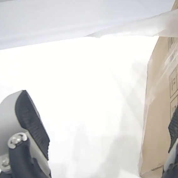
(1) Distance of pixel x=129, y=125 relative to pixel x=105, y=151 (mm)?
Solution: Approximately 60 millimeters
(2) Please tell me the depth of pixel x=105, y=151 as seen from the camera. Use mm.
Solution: Approximately 221 millimeters
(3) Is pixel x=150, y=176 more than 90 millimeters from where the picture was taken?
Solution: Yes
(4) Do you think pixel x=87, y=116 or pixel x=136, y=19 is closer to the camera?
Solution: Pixel x=87, y=116
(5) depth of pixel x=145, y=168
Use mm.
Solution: Approximately 180 millimeters
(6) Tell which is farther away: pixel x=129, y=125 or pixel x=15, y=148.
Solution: Pixel x=129, y=125
